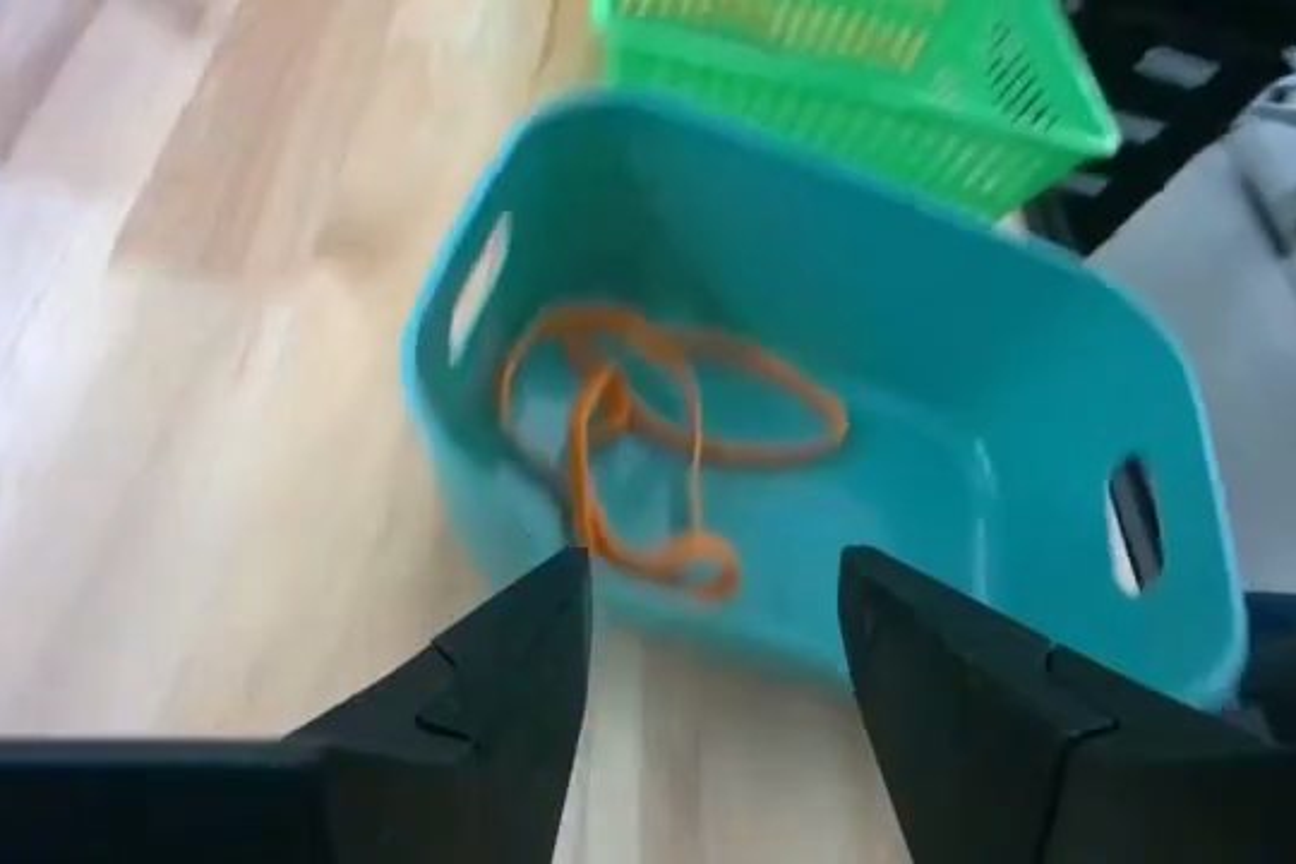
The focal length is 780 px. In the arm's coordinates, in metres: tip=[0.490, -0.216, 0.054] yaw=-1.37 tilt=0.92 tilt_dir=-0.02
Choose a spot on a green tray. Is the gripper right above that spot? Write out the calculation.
Green tray: pixel (999, 85)
Where the gripper would land: (617, 682)
Error right in the picture ≈ 0.119 m
Error up in the picture ≈ 0.197 m
Picture right, in the arm's axes = (cos(yaw), sin(yaw)) = (cos(-1.37), sin(-1.37)) = (0.199, -0.980)
Picture up, in the arm's axes = (-sin(yaw), cos(yaw)) = (0.980, 0.199)
Move = error right × picture right + error up × picture up = 0.119 × (0.199, -0.980) + 0.197 × (0.980, 0.199) = (0.217, -0.077) m
Target = tip + move = (0.490, -0.216) + (0.217, -0.077) = (0.707, -0.293) m
Distance to move = √(0.217² + (-0.077)²) = 0.230 m
Lined up (within 0.02 m)? 0.230 ≥ 0.02, so no
